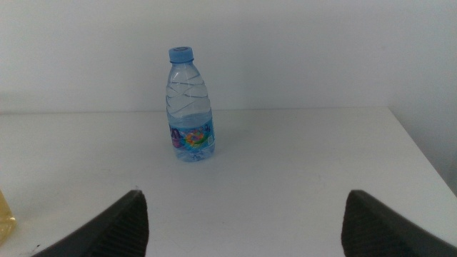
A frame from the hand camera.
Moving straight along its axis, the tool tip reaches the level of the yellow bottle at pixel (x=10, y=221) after 21 cm.
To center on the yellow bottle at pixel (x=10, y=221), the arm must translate left.
